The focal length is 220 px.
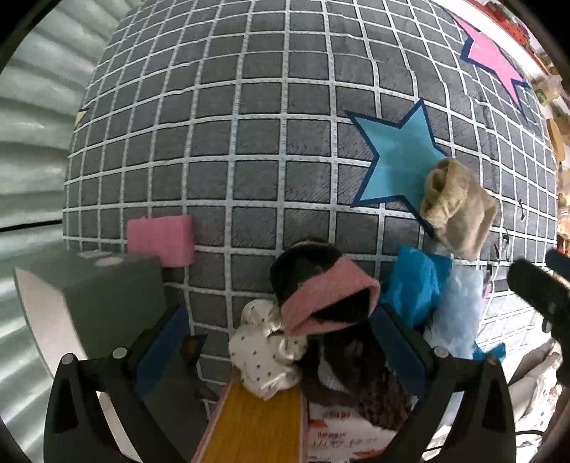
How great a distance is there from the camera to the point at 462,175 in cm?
12.1

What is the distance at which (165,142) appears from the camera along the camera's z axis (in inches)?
6.75

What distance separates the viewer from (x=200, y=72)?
6.25 inches

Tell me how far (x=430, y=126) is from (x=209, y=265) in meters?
0.25

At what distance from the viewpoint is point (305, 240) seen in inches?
6.86

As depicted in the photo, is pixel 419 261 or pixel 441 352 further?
pixel 419 261

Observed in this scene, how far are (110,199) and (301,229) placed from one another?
0.21 metres

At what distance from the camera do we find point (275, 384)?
0.14 meters

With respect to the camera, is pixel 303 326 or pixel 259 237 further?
pixel 259 237

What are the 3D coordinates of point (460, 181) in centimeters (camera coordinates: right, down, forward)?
(13.9, -4.7, 12.1)

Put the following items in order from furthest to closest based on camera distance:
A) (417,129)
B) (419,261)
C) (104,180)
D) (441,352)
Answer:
(104,180)
(417,129)
(419,261)
(441,352)

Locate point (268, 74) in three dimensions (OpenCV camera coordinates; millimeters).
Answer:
(-11, -154, 156)

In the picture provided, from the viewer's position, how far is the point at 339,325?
13.0cm

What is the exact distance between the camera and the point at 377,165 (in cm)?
16.2

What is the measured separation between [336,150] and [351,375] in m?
0.17

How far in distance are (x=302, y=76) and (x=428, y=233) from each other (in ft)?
0.60

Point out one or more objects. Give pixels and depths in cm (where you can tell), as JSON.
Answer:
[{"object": "yellow-topped carton", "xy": [257, 424], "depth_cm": 12.5}, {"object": "grey checked mat", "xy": [249, 118], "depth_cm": 16.4}, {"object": "grey-and-white open box", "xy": [89, 303]}, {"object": "white dotted scrunchie", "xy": [264, 353], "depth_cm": 13.7}, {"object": "printed box", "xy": [342, 435]}, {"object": "pink sponge", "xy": [160, 239], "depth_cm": 16.5}]

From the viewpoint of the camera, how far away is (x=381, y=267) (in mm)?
173
